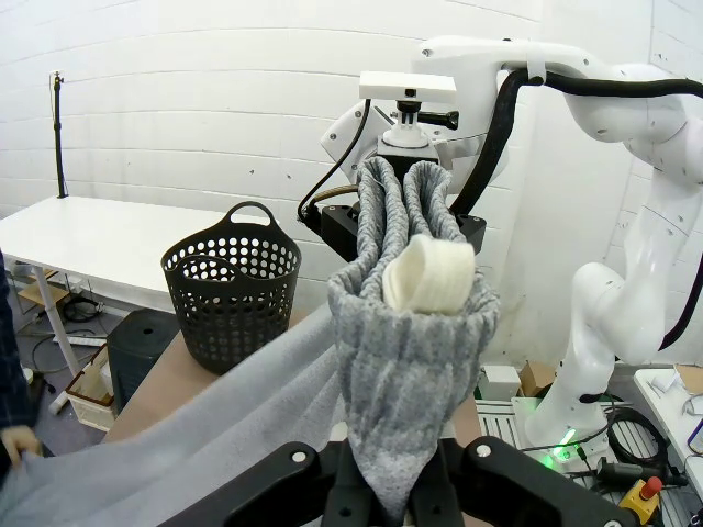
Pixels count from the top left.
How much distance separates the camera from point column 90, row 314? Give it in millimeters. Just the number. 1865
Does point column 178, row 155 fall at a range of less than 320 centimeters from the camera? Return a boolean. true
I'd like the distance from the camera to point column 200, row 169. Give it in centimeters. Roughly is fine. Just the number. 169
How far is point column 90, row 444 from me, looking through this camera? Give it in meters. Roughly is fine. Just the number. 1.28
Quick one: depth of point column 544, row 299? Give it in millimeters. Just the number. 1765
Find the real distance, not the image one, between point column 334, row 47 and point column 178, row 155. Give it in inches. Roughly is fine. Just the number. 33
